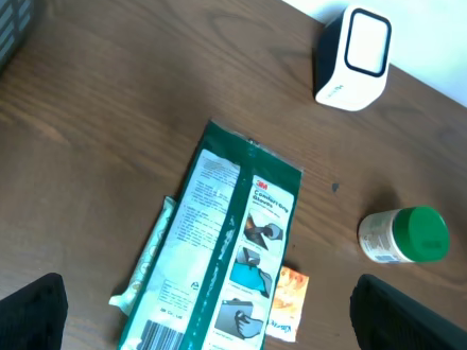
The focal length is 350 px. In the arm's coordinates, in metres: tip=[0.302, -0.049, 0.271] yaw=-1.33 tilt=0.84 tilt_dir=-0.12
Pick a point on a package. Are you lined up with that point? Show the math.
Package: pixel (197, 319)
Where the gripper would land if it went straight down: (99, 282)
Error right in the picture ≈ 0.088 m
Error up in the picture ≈ -0.032 m
Picture right, in the arm's axes = (cos(yaw), sin(yaw)) = (cos(-1.33), sin(-1.33)) = (0.238, -0.971)
Picture up, in the arm's axes = (-sin(yaw), cos(yaw)) = (0.971, 0.238)
Move = error right · picture right + error up · picture up = 0.088 · (0.238, -0.971) + (-0.032) · (0.971, 0.238) = (-0.010, -0.093) m
Target = tip + move = (0.302, -0.049) + (-0.010, -0.093) = (0.292, -0.142) m
Length of the move = √((-0.010)² + (-0.093)²) = 0.094 m
Lined up (within 0.02 m)? 0.094 ≥ 0.02, so no
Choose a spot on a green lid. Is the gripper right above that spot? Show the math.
Green lid: pixel (419, 227)
Where the gripper would land if it went straight down: (99, 282)
Error right in the picture ≈ 0.349 m
Error up in the picture ≈ 0.067 m
Picture right, in the arm's axes = (cos(yaw), sin(yaw)) = (cos(-1.33), sin(-1.33)) = (0.238, -0.971)
Picture up, in the arm's axes = (-sin(yaw), cos(yaw)) = (0.971, 0.238)
Move = error right · picture right + error up · picture up = 0.349 · (0.238, -0.971) + 0.067 · (0.971, 0.238) = (0.148, -0.323) m
Target = tip + move = (0.302, -0.049) + (0.148, -0.323) = (0.450, -0.372) m
Length of the move = √(0.148² + (-0.323)²) = 0.355 m
Lined up (within 0.02 m)? 0.355 ≥ 0.02, so no
